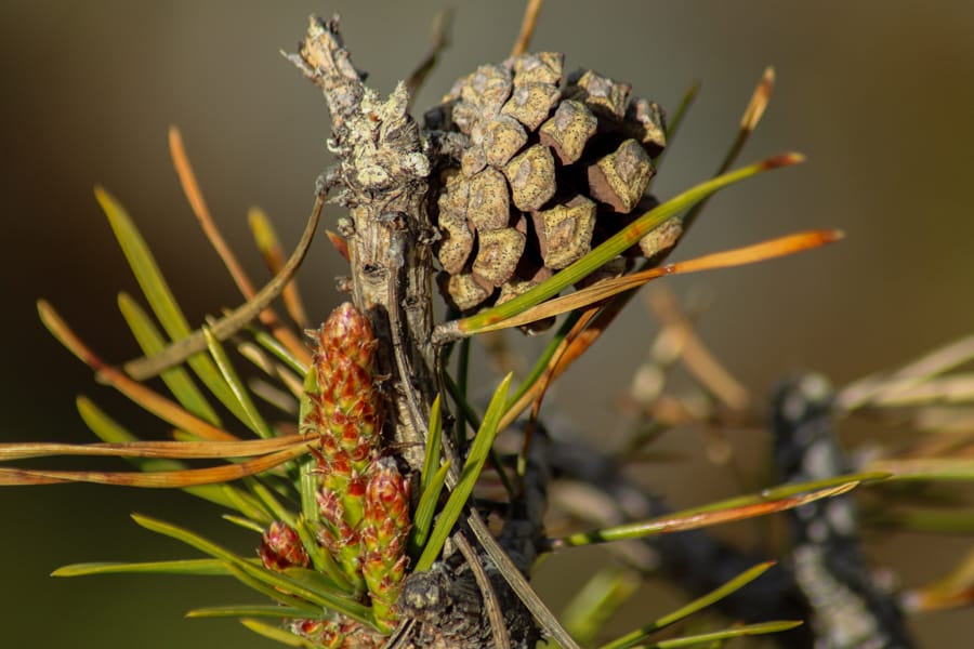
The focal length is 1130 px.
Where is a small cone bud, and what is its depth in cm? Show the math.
Pixel: (385, 540)
Edge pixels: (383, 628), (387, 458)
Apparent size = √((387 − 383)² + (628 − 458)²) = 170 px
Actual size ≈ 1.9 cm
Distance = focal length × actual size / apparent size = 1130 × 1.9 / 170 = 12.6 cm
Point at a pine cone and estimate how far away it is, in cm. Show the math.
Pixel: (534, 173)
Edge pixels: (441, 288), (609, 80)
Apparent size = √((609 − 441)² + (288 − 80)²) = 267 px
Actual size ≈ 3.2 cm
Distance = focal length × actual size / apparent size = 1130 × 3.2 / 267 = 13.5 cm
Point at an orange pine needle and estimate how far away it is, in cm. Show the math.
Pixel: (672, 269)
Edge pixels: (477, 331), (838, 230)
Apparent size = √((838 − 477)² + (331 − 230)²) = 375 px
Actual size ≈ 4.3 cm
Distance = focal length × actual size / apparent size = 1130 × 4.3 / 375 = 13.0 cm
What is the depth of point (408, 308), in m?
0.13
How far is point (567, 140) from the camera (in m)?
0.13
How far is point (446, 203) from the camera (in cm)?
13.4
